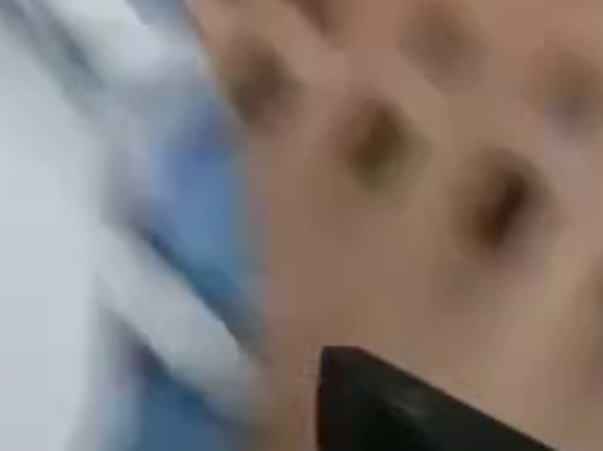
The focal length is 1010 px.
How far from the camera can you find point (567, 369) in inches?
6.98

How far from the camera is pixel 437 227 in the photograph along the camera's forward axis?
0.612 ft

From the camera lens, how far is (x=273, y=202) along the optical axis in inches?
7.62

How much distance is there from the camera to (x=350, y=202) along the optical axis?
0.625 ft

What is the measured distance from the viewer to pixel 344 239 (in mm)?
188

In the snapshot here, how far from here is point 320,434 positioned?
0.108m

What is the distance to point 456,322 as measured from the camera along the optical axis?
181mm

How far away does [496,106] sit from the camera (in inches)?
7.57
